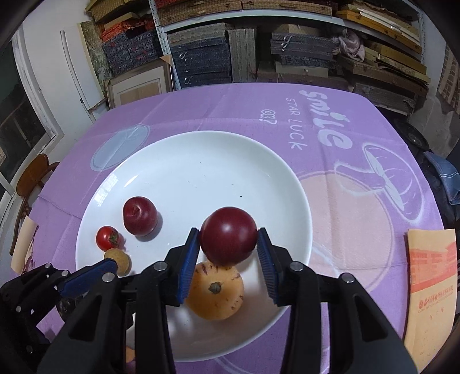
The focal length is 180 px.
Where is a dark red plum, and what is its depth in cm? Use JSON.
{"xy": [228, 236], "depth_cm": 10.7}
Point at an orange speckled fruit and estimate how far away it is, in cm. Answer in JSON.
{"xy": [214, 293], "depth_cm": 10.5}
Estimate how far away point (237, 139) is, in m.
0.21
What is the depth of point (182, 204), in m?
0.20
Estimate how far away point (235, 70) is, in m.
0.99
